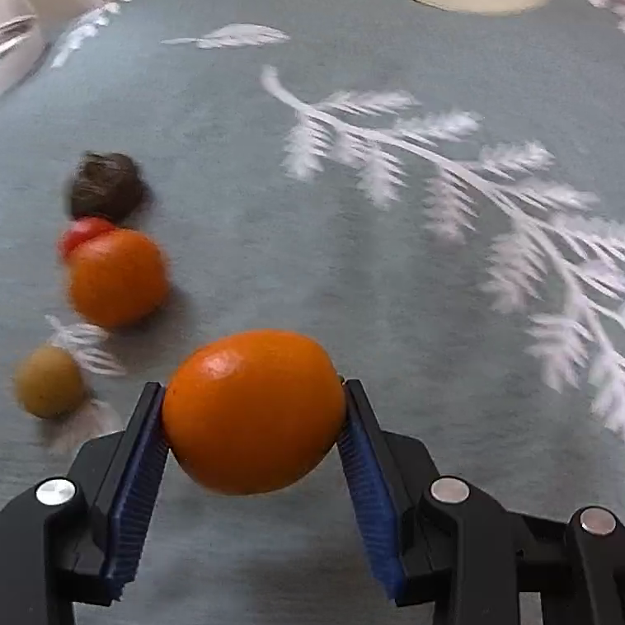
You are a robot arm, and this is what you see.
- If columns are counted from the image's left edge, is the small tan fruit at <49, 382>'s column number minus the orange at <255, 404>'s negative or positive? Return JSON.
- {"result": "negative"}
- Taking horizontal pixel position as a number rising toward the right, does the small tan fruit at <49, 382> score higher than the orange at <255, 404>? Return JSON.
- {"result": "no"}
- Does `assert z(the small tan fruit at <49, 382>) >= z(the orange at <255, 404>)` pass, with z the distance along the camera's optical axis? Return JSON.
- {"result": "yes"}
